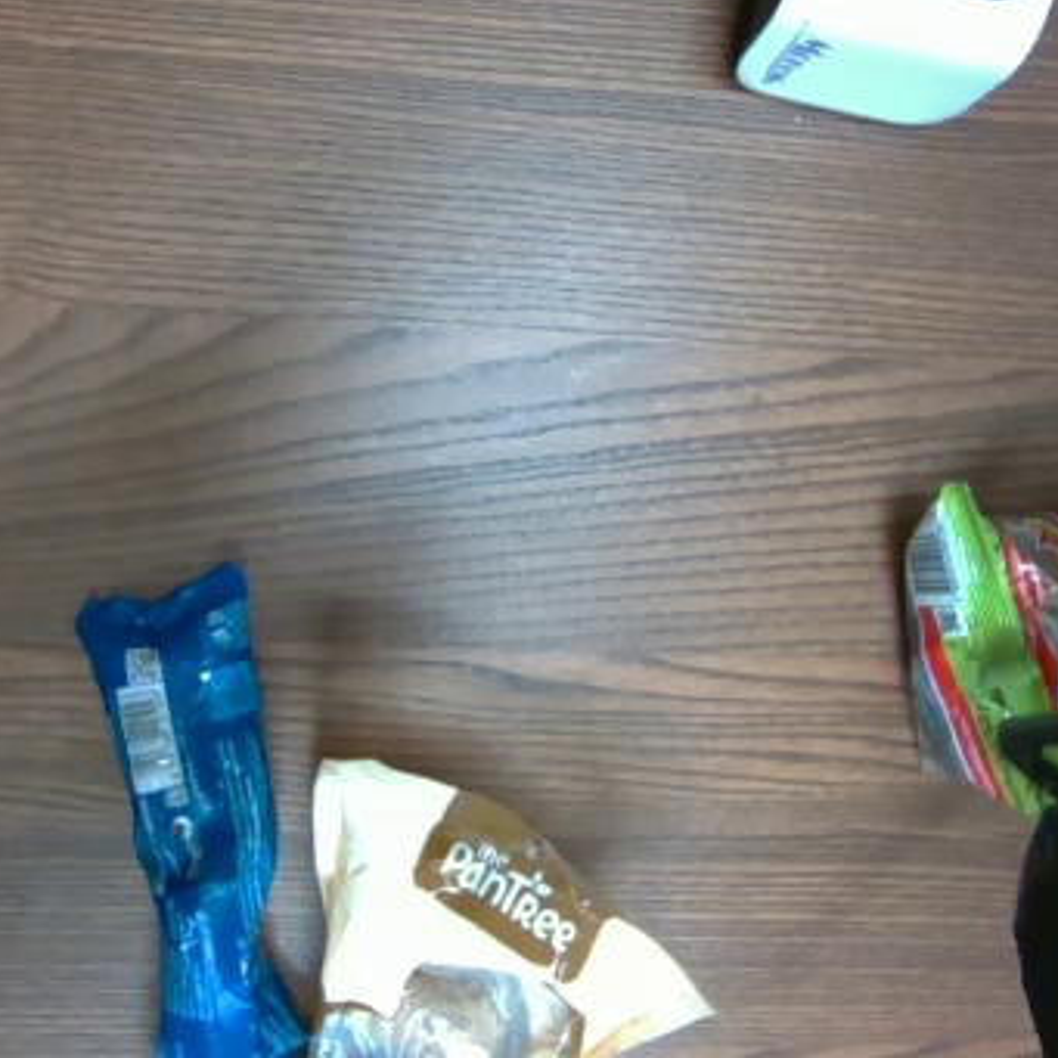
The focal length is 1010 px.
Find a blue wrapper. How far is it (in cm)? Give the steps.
Pixel: (165, 643)
Edges: (135, 826), (274, 808)
Size in the image = sqrt((274 - 135)^2 + (826 - 808)^2) = 140 px
True size: about 4.7 cm
Distance = focal length * true size / size in the image = 1010 * 4.7 / 140 = 33.9 cm
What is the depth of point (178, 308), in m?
0.362
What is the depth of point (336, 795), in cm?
35.2
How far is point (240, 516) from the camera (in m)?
0.370
